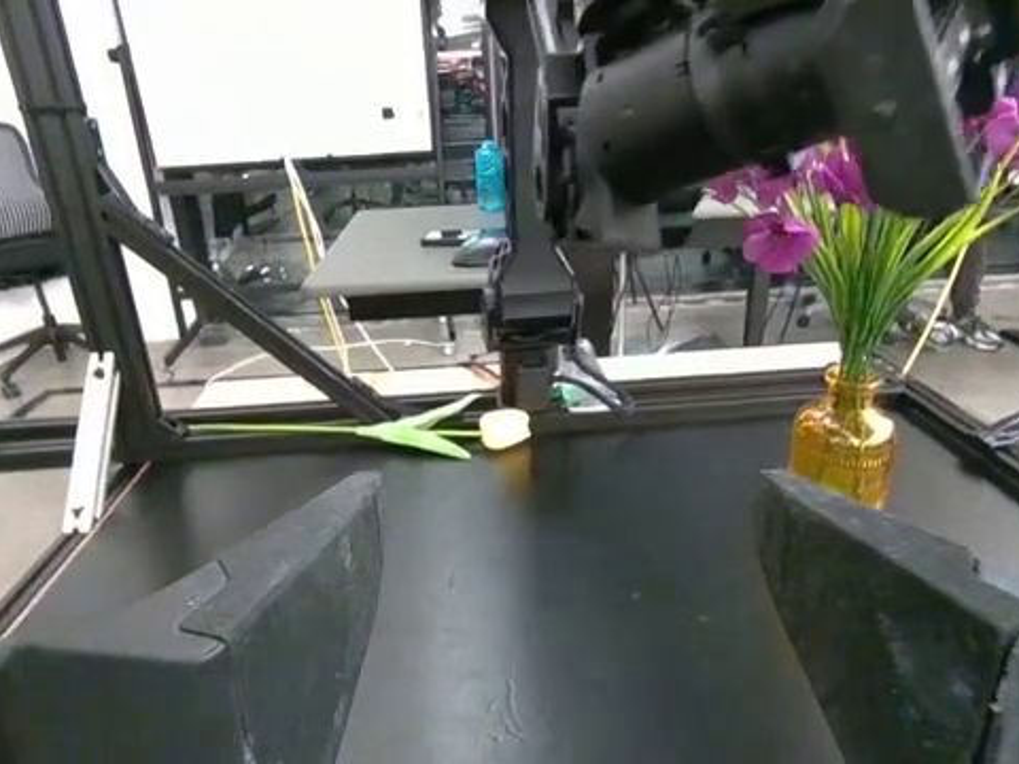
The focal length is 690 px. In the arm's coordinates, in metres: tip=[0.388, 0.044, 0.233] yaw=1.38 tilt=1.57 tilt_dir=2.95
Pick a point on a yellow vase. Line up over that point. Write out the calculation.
Yellow vase: pixel (841, 453)
Spot straight below the gripper: below the image
Offset right in the image ~ 0.187 m
Offset up in the image ~ 0.294 m
Image right, in the arm's axes = (cos(yaw), sin(yaw)) = (cos(1.38), sin(1.38)) = (0.190, 0.982)
Image up, in the arm's axes = (-sin(yaw), cos(yaw)) = (-0.982, 0.190)
Move = offset right * image right + offset up * image up = 0.187 * (0.190, 0.982) + 0.294 * (-0.982, 0.190) = (-0.253, 0.239) m
Goal = tip + move = (0.388, 0.044) + (-0.253, 0.239) = (0.135, 0.283) m
Length of the move = sqrt((-0.253)**2 + 0.239**2) = 0.348 m
Already lined up (within 0.02 m)? 0.348 >= 0.02, so no
